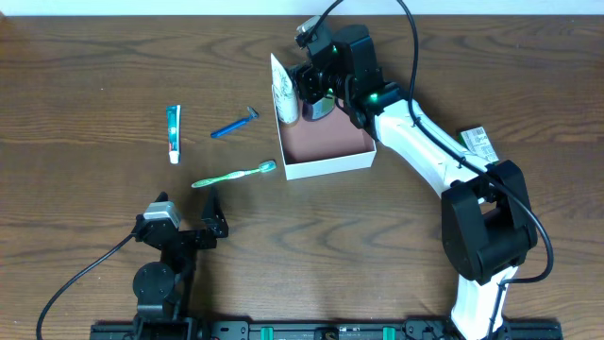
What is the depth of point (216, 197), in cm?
74.8
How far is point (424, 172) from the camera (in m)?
0.567
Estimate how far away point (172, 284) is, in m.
0.592
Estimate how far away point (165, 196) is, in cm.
77.0
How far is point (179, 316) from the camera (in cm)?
63.8
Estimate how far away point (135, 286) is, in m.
0.591
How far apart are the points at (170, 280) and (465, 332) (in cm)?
44.9
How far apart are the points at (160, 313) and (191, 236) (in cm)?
13.2
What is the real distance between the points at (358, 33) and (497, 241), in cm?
35.7
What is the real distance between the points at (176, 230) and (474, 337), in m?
0.494
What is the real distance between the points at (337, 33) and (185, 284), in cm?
45.8
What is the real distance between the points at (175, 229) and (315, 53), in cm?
41.5
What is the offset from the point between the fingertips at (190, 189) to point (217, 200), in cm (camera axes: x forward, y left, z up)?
-1.6, -5.2, -1.9
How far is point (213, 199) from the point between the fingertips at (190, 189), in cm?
6.3
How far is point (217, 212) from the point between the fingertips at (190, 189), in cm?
6.7
